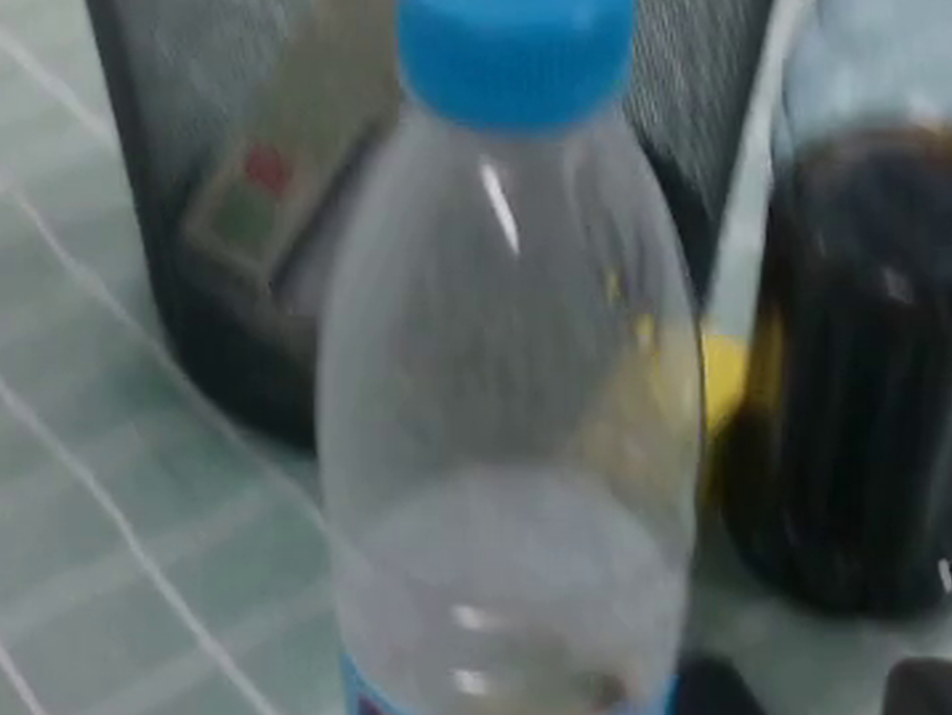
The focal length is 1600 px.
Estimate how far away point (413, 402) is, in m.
0.238
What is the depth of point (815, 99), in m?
0.358
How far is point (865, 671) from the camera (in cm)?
40.9
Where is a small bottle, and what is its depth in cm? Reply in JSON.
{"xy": [509, 392], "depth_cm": 23.4}
